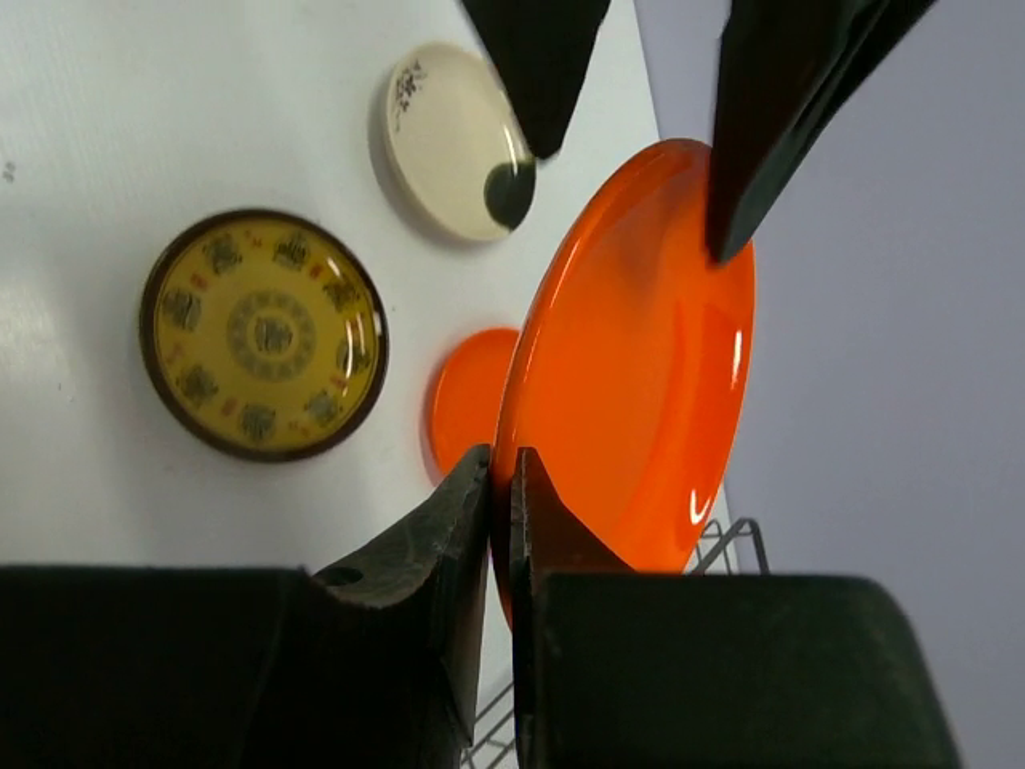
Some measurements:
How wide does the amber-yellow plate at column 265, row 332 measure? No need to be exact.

15 cm

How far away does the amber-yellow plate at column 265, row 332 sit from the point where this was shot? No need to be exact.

38 cm

